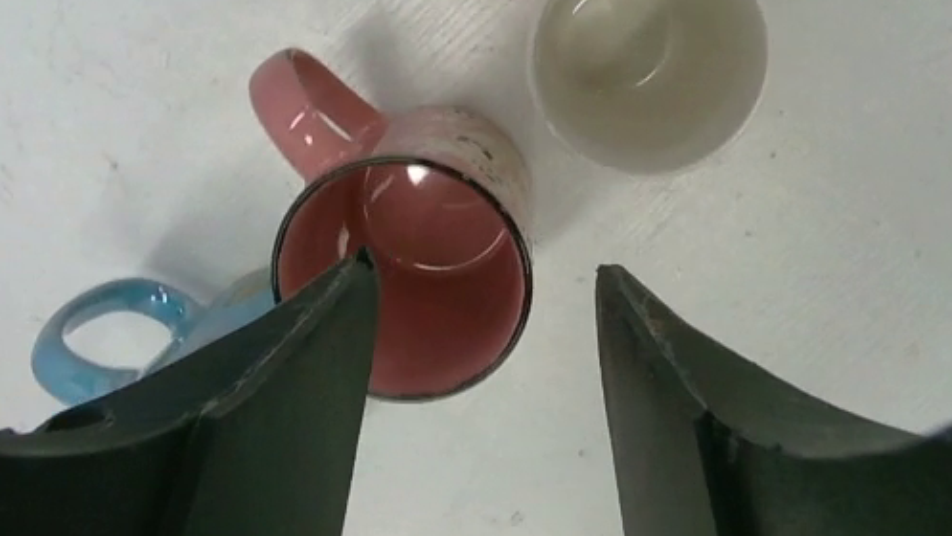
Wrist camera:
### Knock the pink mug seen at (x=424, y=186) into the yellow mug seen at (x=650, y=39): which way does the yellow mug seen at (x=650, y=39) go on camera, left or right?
Right

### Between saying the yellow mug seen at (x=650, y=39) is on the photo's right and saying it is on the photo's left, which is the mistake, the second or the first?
The second

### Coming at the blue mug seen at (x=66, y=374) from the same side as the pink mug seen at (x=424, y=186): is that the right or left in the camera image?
Right

